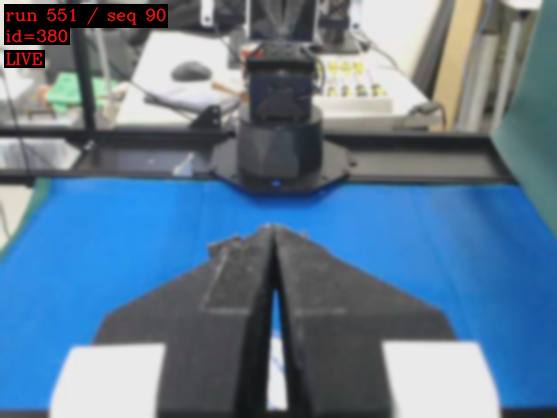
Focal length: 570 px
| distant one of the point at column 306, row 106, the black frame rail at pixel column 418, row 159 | black frame rail at pixel column 418, row 159 |
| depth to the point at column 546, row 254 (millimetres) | 670 |
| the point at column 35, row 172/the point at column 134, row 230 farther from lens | point at column 35, row 172 |
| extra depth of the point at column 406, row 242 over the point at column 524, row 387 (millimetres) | 183 |
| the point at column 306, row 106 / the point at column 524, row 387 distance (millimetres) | 415 |
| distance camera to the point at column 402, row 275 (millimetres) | 625 |
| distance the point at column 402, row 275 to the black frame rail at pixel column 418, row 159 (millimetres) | 321 |
